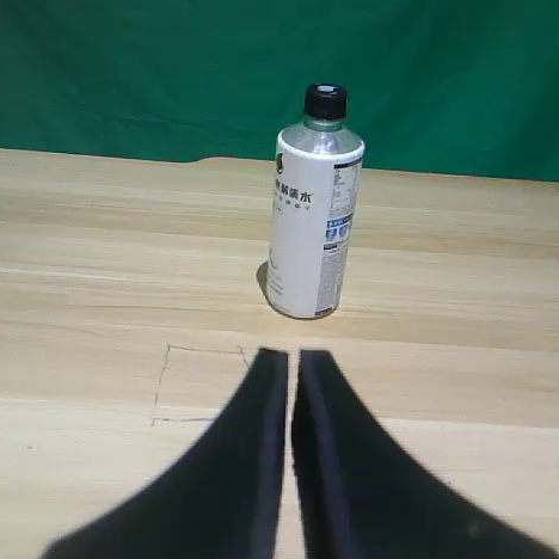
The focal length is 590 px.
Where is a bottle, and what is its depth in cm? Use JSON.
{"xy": [320, 155], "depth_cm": 41.2}
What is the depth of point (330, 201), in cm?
43.1
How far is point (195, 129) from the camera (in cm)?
72.1
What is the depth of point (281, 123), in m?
0.717
